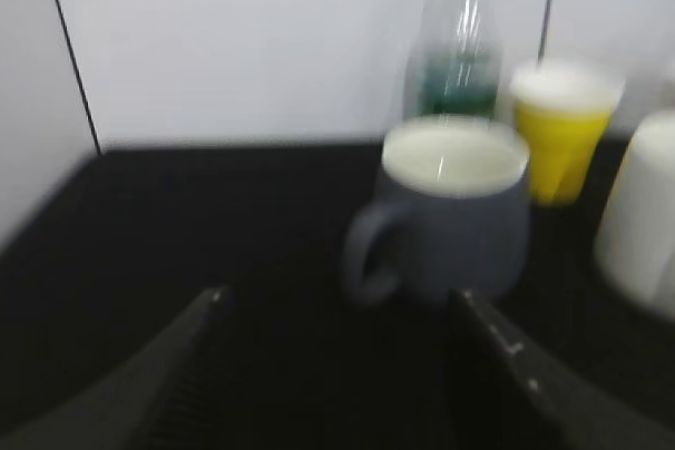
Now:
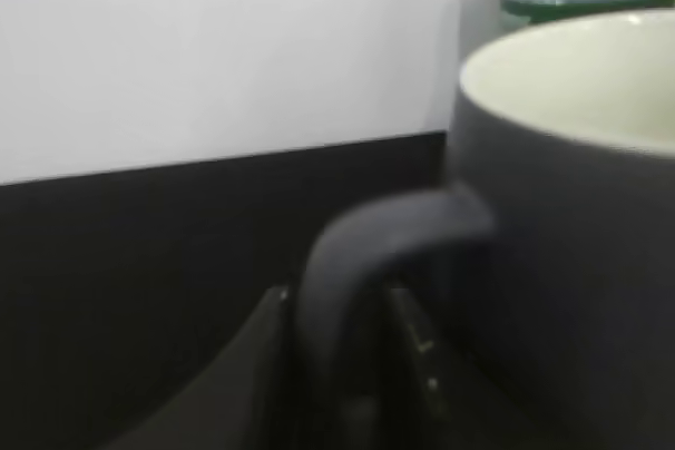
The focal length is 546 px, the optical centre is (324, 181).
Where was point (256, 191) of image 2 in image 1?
[285, 161]
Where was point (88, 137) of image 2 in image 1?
[184, 118]
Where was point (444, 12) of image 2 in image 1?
[398, 70]
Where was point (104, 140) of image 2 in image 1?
[193, 121]
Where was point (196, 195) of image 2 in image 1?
[251, 160]
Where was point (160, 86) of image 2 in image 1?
[232, 93]
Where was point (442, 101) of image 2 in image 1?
[394, 118]
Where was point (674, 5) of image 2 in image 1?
[495, 94]
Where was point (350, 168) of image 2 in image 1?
[337, 153]
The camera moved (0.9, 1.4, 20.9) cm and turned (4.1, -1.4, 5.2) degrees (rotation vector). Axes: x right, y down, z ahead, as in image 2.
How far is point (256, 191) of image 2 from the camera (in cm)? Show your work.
Same point in image 1: (285, 161)
Lens distortion: small
Corrected for the turn = (285, 161) rotated by (-4.1, 1.4, -5.2) degrees = (298, 203)
Shift in x = 298 − 256 = 42 px
Pixels from centre = 298 − 324 = -26 px
Depth = (focal length × move right − pixels from centre × move ahead) / shift = (546 × 0.9 − (-26) × 20.9) / 42 = (491.4 − (-543.4)) / 42 = 1034.8 / 42 = 24.6 cm
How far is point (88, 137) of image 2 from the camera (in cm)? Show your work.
Same point in image 1: (184, 118)
Lens distortion: small
Corrected for the turn = (184, 118) rotated by (-4.1, 1.4, -5.2) degrees = (195, 170)
Shift in x = 195 − 88 = 107 px
Pixels from centre = 195 − 324 = -129 px
Depth = (focal length × move right − pixels from centre × move ahead) / shift = (546 × 0.9 − (-129) × 20.9) / 107 = (491.4 − (-2696.1)) / 107 = 3187.5 / 107 = 29.8 cm
